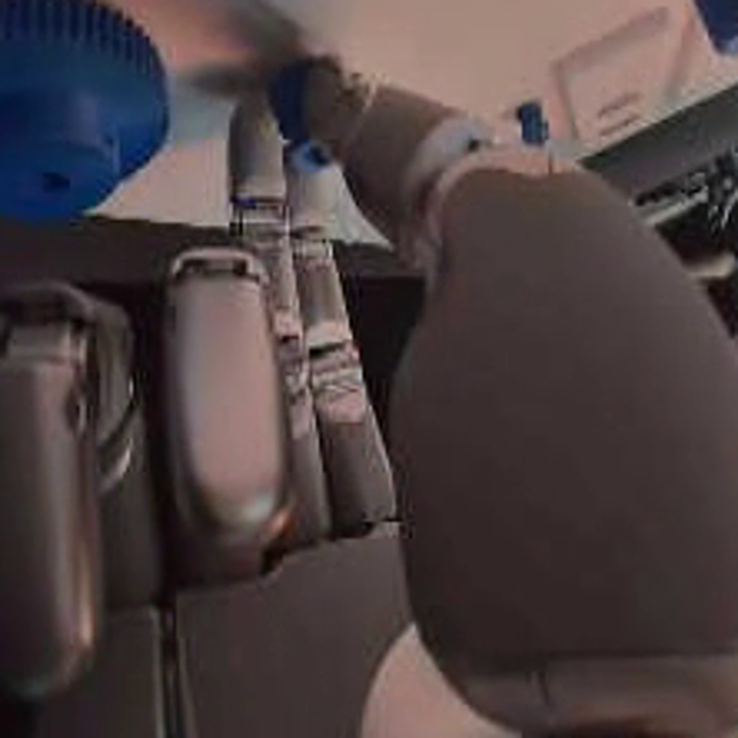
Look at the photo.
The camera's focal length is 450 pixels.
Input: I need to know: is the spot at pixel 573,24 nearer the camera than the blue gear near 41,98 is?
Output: no
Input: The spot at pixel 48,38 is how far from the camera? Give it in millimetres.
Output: 68 mm
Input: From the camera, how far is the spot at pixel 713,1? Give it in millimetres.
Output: 57 mm
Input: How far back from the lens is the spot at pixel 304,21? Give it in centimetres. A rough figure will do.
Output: 10 cm
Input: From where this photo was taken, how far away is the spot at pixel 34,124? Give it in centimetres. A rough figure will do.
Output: 7 cm
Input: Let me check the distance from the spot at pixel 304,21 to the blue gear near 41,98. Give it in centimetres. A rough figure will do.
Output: 6 cm
